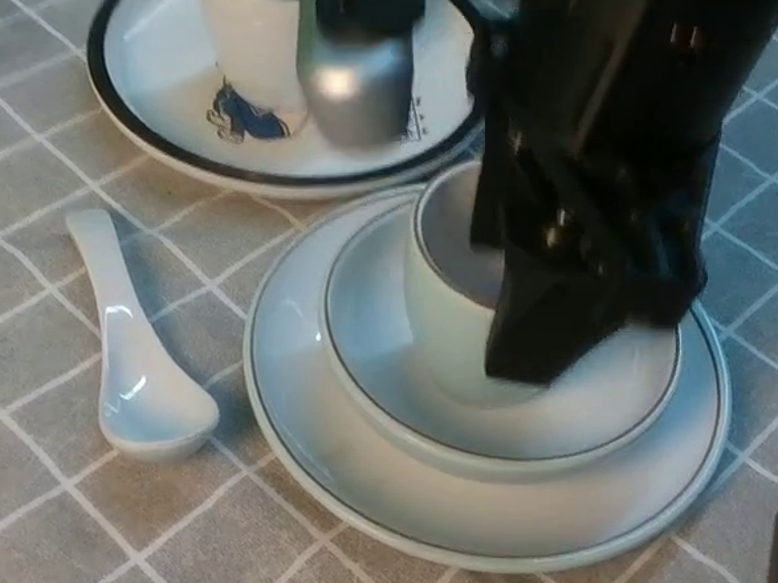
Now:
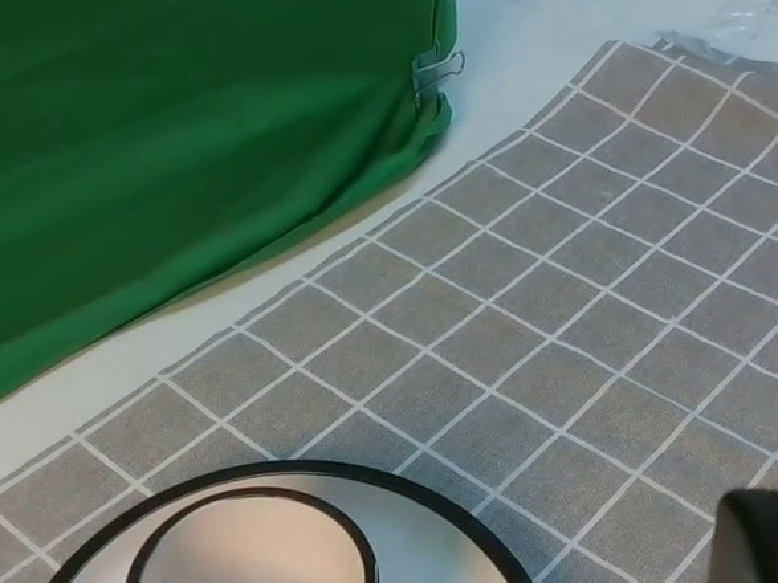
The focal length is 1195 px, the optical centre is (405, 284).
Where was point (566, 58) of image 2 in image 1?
out of view
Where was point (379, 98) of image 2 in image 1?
out of view
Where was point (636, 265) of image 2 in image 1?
out of view
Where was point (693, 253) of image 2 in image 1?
out of view
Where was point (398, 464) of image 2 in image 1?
out of view
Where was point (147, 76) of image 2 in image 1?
out of view
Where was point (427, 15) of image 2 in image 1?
out of view
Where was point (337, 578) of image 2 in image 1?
out of view
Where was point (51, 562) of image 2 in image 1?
out of view
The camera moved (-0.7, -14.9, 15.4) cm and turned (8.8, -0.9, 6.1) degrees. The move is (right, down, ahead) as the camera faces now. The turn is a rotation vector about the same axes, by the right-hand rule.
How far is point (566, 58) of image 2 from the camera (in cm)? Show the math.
Same point in image 1: out of view, so can't triangulate
Estimated depth ≈ 79.4 cm
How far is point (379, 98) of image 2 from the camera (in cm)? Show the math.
Same point in image 1: out of view, so can't triangulate
Estimated depth ≈ 66.8 cm
